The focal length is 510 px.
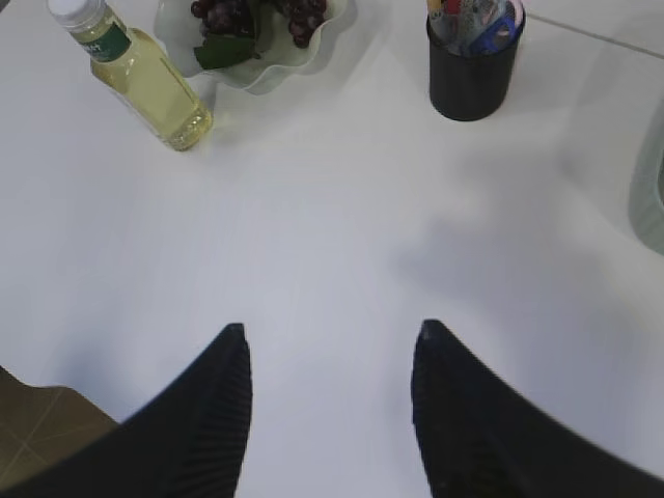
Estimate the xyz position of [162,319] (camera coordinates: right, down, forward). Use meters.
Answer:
(-0.176, 0.091, 0.522)

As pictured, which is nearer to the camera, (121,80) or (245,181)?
(121,80)

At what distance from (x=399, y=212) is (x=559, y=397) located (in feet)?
0.704

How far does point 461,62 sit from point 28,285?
507mm

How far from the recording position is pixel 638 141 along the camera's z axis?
18.99 inches

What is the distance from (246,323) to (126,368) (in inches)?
5.12

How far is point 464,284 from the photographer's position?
0.472 metres

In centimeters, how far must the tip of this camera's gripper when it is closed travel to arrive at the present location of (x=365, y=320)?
36.5

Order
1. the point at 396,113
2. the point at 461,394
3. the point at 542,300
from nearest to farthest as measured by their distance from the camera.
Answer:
the point at 461,394
the point at 542,300
the point at 396,113

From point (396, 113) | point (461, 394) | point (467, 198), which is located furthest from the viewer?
point (396, 113)

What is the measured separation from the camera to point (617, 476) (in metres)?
0.063

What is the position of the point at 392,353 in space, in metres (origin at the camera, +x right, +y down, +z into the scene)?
(0.053, 0.113, 0.465)

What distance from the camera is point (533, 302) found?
17.92 inches

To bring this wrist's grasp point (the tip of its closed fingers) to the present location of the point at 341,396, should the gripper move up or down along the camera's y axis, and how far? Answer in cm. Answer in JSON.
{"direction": "down", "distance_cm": 12.6}

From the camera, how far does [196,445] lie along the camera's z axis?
7.6cm

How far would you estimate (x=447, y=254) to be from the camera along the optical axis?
1.589 ft

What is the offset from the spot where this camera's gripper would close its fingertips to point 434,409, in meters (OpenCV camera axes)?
(0.021, 0.010, -0.020)

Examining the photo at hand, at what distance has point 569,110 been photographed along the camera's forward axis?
50.6 cm

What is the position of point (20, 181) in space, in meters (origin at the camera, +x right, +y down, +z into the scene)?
(-0.378, -0.058, 0.618)

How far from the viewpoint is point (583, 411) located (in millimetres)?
420

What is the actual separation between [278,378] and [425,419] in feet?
1.283

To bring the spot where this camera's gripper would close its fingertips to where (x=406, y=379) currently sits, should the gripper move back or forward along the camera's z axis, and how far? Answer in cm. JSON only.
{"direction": "forward", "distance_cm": 33.5}

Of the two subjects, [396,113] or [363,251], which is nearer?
[363,251]

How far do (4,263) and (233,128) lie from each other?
30.2cm

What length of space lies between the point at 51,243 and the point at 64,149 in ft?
0.390

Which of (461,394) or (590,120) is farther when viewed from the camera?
(590,120)

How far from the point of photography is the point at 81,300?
1.797ft
